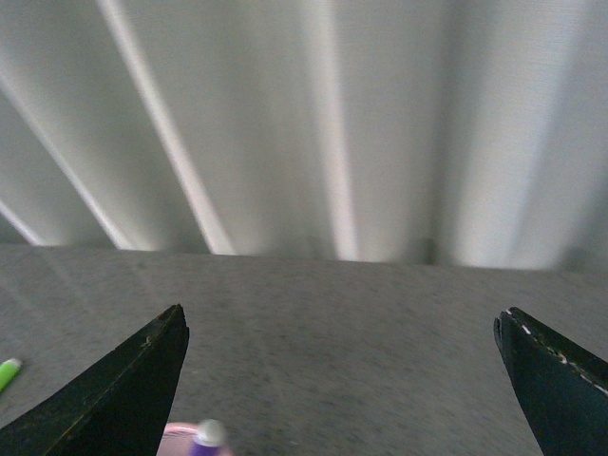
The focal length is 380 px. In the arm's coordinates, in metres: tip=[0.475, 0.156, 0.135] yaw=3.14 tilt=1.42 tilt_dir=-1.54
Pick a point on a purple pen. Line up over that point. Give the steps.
Purple pen: pixel (205, 437)
Going straight down, the gripper lands: below the image
Error right in the image ≈ -0.088 m
Error up in the image ≈ 0.024 m
Image right, in the arm's axes = (cos(yaw), sin(yaw)) = (cos(3.14), sin(3.14)) = (-1.000, 0.002)
Image up, in the arm's axes = (-sin(yaw), cos(yaw)) = (-0.002, -1.000)
Move = error right × image right + error up × image up = -0.088 × (-1.000, 0.002) + 0.024 × (-0.002, -1.000) = (0.088, -0.024) m
Goal = tip + move = (0.475, 0.156) + (0.088, -0.024) = (0.563, 0.132) m
Length of the move = √(0.088² + (-0.024)²) = 0.091 m
Lined up already (within 0.02 m)? 0.091 ≥ 0.02, so no
